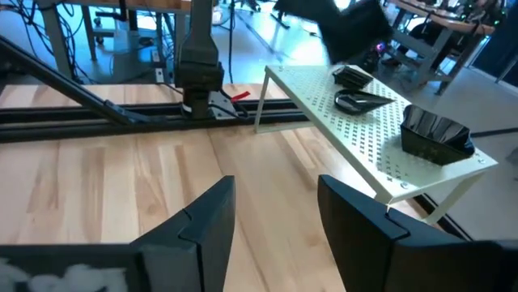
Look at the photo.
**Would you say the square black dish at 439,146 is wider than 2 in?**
yes

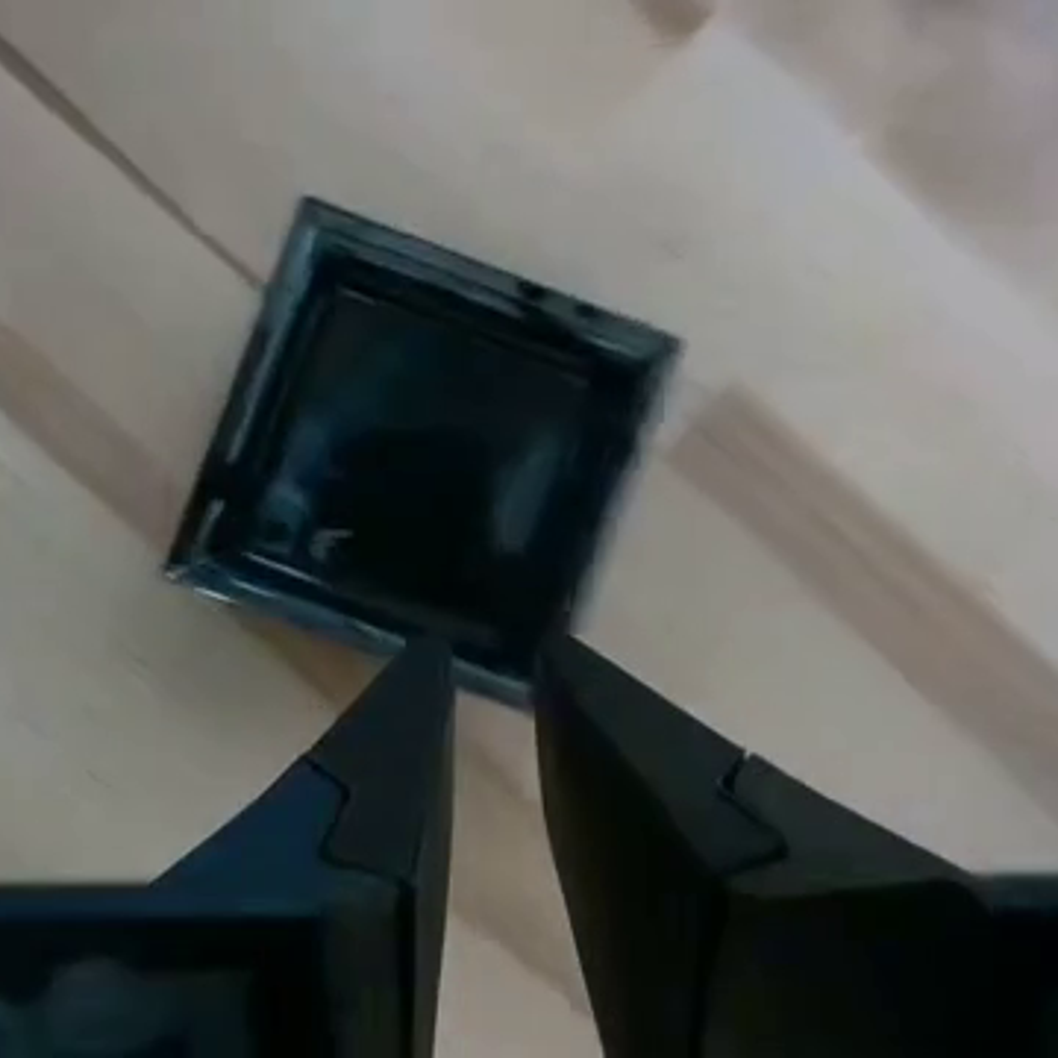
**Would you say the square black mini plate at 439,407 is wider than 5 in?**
no

